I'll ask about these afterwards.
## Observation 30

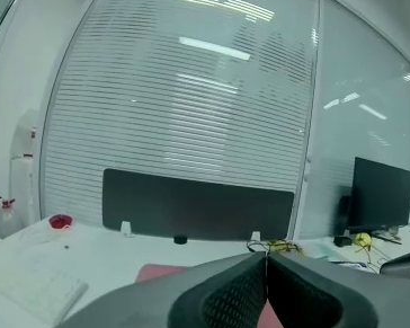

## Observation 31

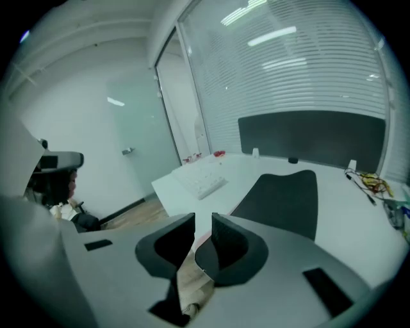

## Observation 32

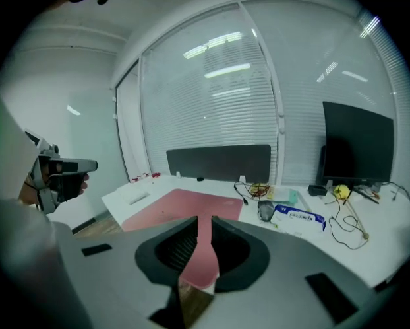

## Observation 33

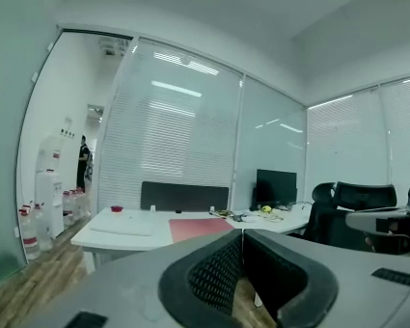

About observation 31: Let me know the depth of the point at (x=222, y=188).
approx. 363 millimeters
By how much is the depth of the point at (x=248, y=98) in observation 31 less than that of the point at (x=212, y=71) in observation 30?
211 millimeters
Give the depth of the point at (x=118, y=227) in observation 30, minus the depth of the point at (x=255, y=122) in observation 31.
176 millimeters
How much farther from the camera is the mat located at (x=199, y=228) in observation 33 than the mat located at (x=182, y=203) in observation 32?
480 millimeters
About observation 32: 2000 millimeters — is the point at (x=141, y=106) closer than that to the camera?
yes
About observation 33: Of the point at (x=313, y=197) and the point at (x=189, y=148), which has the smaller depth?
the point at (x=313, y=197)
